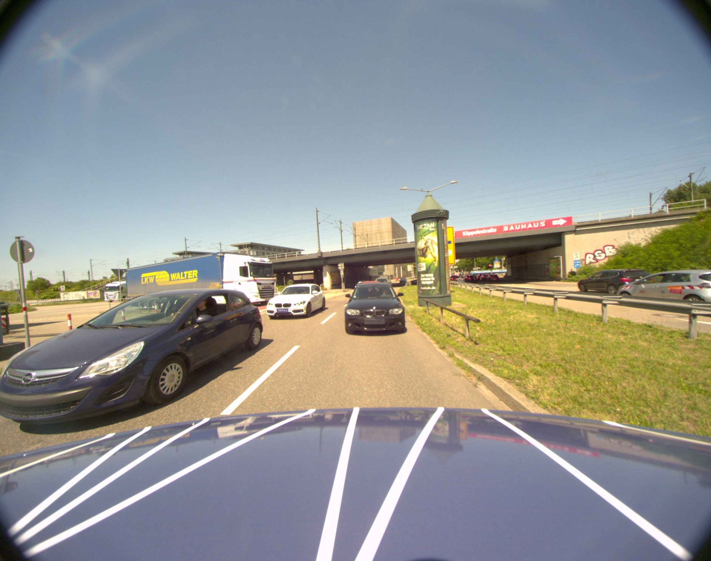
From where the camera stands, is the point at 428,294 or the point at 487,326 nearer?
the point at 487,326

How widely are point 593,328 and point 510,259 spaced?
186 feet

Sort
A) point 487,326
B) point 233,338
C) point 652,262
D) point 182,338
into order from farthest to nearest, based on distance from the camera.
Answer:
point 652,262 > point 487,326 > point 233,338 > point 182,338

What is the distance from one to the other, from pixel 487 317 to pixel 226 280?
17.0 metres

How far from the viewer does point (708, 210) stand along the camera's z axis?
24336mm

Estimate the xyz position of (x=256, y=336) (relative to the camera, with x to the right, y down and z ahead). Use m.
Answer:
(-2.33, 1.23, 5.81)

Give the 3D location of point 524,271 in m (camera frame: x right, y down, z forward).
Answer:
(31.33, -2.17, 46.81)

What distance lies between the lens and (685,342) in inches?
204

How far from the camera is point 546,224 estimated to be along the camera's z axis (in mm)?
30670

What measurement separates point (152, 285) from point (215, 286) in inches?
333

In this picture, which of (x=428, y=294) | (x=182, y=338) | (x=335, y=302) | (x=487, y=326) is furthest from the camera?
(x=335, y=302)

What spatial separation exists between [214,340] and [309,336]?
348 centimetres

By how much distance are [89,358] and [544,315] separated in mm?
11474

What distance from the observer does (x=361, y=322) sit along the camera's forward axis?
6.67 metres

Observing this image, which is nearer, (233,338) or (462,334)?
(233,338)

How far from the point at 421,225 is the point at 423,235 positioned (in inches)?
18.3

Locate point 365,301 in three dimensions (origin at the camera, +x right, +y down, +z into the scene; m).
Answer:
(0.32, 0.64, 8.79)

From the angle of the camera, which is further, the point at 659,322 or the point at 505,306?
the point at 505,306

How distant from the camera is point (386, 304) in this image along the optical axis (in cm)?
723

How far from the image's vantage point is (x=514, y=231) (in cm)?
3300

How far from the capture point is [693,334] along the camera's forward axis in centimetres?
606

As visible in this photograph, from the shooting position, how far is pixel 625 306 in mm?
6677

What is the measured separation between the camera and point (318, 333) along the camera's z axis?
26.0ft
